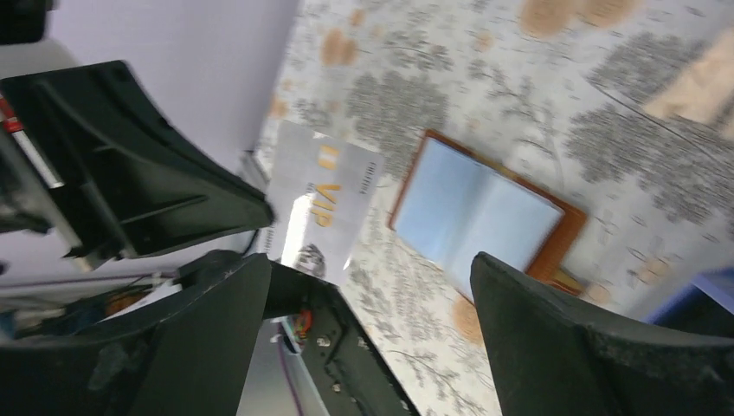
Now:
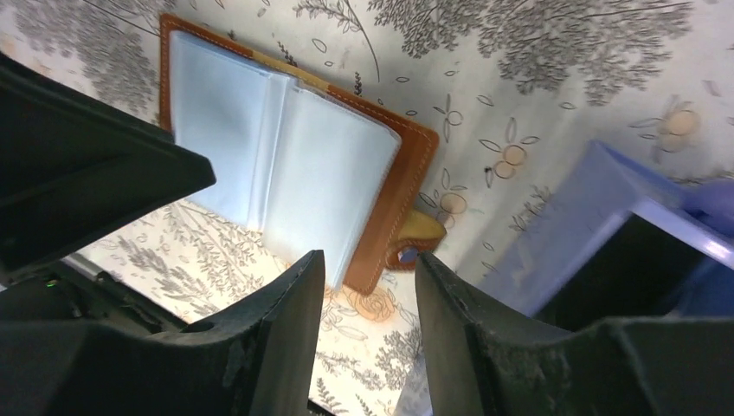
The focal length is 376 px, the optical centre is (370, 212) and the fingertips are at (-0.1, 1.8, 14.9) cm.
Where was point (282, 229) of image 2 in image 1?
[458, 268]
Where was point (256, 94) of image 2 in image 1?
[468, 175]
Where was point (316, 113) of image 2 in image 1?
[504, 190]
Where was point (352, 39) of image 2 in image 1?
[548, 164]
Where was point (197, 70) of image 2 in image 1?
[437, 159]
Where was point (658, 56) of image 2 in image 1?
out of view
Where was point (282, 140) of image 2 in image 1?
[476, 204]
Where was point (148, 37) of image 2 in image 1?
[417, 140]
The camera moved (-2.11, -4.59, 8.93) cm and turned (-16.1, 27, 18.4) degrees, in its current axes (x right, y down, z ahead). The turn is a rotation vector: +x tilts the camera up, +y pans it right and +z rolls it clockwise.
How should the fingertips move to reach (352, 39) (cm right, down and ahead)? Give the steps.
In image 1: (548, 164)
Lens distortion: small
Without the rotation = (548, 164) rotated by (16.1, -27, -18.4) degrees = (327, 32)
Parallax in x = 327 - 352 = -25 px
Pixels from centre = 327 - 370 = -43 px
Depth = (focal length * move right - pixels from centre * move ahead) / parallax = (376 * (-2.11) - (-43) * 8.93) / (-25) = (-793.36 - (-383.99)) / (-25) = -409.37 / (-25) = 16.4 cm
Right of the camera = (x - centre x) * depth / focal length = (352 - 370) * 16.4 / 376 = -0.8 cm
Down from the camera = (y - centre y) * depth / focal length = (39 - 212) * 16.4 / 376 = -7.5 cm
From the fingertips = (right, down, depth) - fingertips = (-0.8, -7.5, 16.4) - (-0.1, 1.8, 14.9) = (-0.7, -9.3, 1.5) cm
Between the fingers? no
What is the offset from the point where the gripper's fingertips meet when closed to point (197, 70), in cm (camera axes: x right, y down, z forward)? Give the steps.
In image 1: (437, 159)
Lens distortion: too large to triangulate
Estimated depth ≈ 19.1 cm
Right of the camera = (x - centre x) * depth / focal length = (197 - 370) * 19.1 / 376 = -8.8 cm
Down from the camera = (y - centre y) * depth / focal length = (70 - 212) * 19.1 / 376 = -7.2 cm
From the fingertips = (right, down, depth) - fingertips = (-8.8, -7.2, 19.1) - (-0.1, 1.8, 14.9) = (-8.7, -9.0, 4.2) cm
Between the fingers? no
